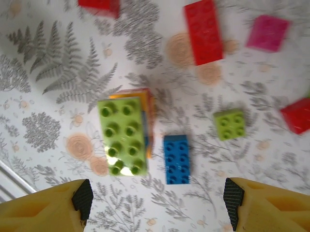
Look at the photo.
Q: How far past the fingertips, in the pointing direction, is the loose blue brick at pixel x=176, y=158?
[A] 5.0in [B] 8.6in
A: A
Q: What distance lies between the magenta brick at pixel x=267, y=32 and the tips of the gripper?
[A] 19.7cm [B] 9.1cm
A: A
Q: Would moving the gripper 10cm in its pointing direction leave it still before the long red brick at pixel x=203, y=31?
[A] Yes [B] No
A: A
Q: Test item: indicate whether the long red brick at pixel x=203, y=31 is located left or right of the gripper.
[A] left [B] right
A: B
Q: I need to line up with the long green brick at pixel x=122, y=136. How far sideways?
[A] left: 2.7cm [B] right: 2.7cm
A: A
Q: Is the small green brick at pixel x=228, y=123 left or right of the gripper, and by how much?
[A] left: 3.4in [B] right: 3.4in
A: B
